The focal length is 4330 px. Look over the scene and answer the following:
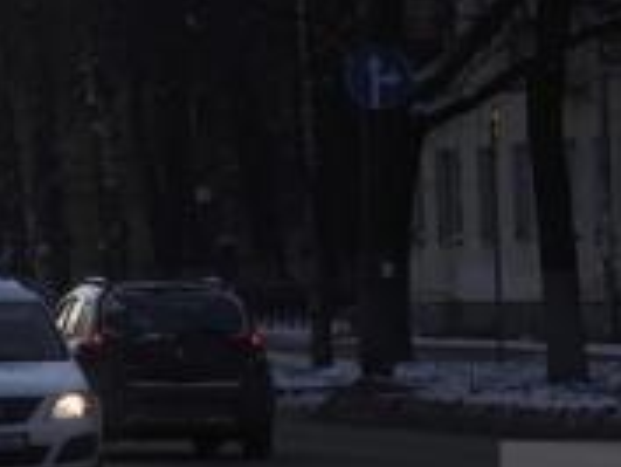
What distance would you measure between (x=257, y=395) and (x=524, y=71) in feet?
36.8

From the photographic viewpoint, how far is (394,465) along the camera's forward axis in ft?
115

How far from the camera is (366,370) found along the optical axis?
4683 centimetres

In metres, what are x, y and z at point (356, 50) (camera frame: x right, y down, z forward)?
(0.46, -1.86, 44.36)

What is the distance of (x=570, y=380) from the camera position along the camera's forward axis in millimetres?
44082

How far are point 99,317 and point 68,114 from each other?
29158 mm

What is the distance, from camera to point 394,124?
49.5 meters

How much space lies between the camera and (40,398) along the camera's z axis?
2969 cm

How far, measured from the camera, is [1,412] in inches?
1166

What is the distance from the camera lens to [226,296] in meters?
37.4

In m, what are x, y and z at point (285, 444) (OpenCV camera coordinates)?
(-0.23, 1.94, 40.14)

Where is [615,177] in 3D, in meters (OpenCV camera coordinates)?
(4.88, -0.91, 70.48)

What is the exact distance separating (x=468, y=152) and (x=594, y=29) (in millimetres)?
30553

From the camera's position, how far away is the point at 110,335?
37.2 meters

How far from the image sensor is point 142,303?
37.3 meters
